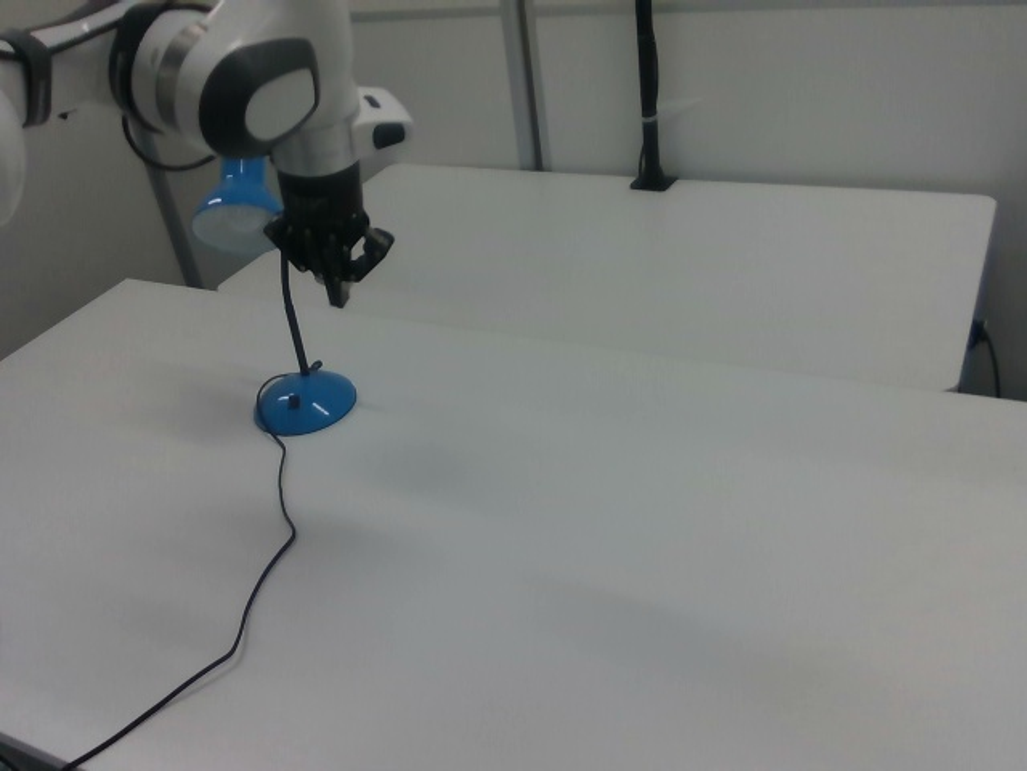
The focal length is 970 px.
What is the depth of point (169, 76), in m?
0.719
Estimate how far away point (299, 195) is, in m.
0.877
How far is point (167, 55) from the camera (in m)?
0.720
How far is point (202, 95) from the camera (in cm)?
70.8
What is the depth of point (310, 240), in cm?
93.7
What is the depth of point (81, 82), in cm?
73.7
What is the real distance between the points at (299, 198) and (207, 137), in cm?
15.6
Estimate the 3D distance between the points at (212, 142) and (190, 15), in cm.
10.5
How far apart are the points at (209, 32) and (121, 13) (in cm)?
8.4
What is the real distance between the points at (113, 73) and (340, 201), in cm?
21.8
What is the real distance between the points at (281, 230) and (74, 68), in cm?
26.4
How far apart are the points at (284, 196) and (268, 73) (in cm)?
18.0
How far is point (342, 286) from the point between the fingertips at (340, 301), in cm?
3.0
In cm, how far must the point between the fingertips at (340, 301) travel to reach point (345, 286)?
3.2
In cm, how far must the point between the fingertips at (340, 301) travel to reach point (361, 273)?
6.6
